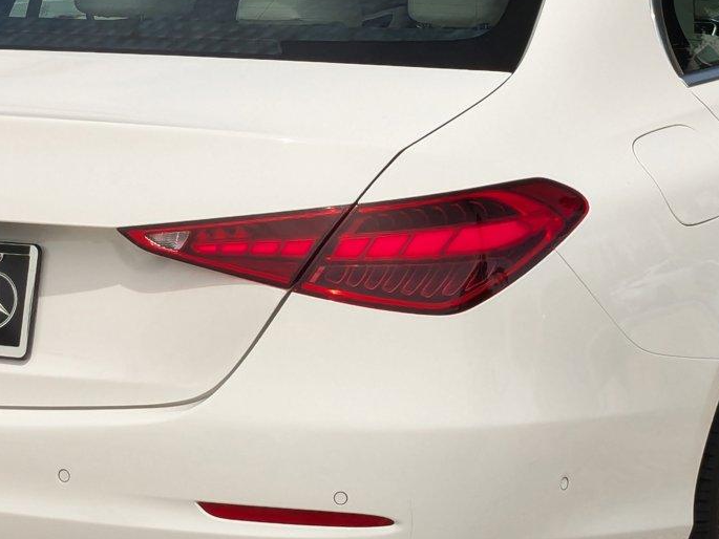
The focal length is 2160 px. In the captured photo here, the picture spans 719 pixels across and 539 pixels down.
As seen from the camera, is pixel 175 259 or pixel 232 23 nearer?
pixel 175 259

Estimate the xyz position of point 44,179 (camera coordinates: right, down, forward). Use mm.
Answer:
(-446, -127, 3054)

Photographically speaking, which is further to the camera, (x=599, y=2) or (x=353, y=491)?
(x=599, y=2)

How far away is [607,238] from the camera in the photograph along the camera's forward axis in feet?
10.3

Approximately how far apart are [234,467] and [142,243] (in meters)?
0.34

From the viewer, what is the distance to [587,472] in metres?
3.08

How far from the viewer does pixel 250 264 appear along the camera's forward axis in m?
2.96

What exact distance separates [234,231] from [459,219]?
0.31 metres

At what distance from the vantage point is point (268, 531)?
2957 mm

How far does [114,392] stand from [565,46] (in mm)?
899

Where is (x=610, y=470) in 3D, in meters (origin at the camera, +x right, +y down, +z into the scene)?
(0.36, 0.29, 3.13)

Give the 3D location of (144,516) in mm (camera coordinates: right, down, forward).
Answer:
(-298, 342, 2998)

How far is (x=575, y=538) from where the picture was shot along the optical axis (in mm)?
3099

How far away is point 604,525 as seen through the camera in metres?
3.14

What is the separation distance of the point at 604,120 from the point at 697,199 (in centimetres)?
22

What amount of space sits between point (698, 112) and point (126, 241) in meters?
1.05

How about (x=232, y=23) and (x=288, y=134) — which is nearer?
(x=288, y=134)

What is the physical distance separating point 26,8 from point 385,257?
3.98 feet

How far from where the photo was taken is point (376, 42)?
3.44 m

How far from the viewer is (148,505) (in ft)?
9.84

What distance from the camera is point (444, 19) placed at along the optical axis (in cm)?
349
